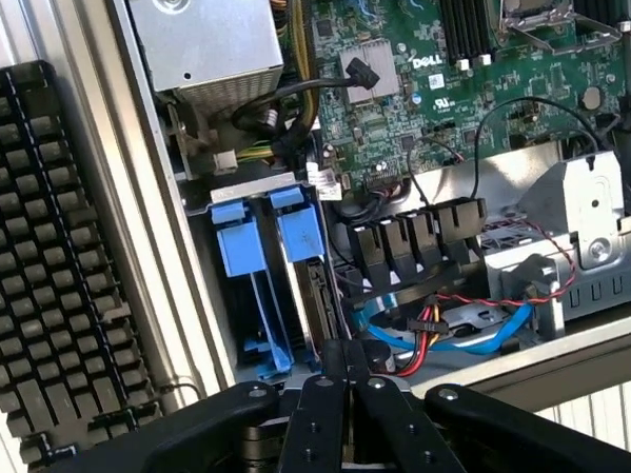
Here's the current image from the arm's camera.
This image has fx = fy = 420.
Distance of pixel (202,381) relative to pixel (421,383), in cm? About 23.5 cm
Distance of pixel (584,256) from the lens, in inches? About 12.7 in
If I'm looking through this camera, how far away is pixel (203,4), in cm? About 18.8 cm
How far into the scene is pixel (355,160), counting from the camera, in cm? About 36.5 cm
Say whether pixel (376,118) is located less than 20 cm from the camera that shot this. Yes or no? No
